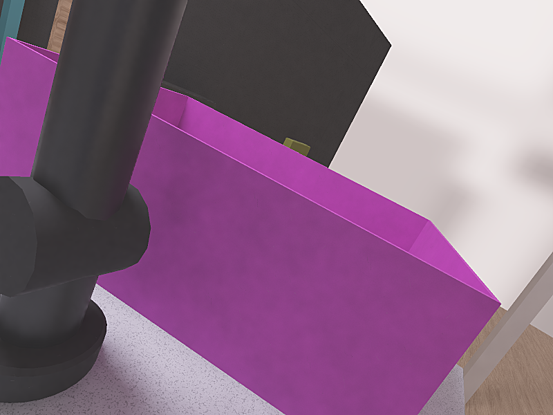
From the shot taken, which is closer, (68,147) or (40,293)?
(68,147)

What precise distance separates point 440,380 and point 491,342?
5.770ft

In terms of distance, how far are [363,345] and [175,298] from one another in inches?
8.23

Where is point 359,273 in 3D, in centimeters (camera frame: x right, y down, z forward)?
(7.8, 6.2, 31.3)

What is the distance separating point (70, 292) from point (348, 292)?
0.779 feet

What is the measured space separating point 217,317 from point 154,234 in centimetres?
11.7

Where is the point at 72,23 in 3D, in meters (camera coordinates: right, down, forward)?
(-0.124, -0.112, 0.201)

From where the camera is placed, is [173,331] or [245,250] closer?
[245,250]

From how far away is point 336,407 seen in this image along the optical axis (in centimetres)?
33.9

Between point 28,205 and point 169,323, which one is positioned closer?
point 28,205

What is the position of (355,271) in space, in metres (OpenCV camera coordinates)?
(0.075, 0.061, 0.313)

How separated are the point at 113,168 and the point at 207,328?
21.7cm

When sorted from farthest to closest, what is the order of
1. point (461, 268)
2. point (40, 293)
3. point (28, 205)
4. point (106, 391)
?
1. point (461, 268)
2. point (106, 391)
3. point (40, 293)
4. point (28, 205)

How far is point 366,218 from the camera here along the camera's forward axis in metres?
0.691

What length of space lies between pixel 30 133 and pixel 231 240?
0.954 ft

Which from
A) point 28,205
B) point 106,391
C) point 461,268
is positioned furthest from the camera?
point 461,268

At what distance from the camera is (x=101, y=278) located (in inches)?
15.98

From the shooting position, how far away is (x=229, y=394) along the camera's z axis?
34.9 centimetres

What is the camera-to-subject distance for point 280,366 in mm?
351

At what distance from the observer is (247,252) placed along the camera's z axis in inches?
13.52

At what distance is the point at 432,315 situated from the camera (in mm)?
299

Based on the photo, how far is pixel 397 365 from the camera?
314mm

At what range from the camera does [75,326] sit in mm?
284
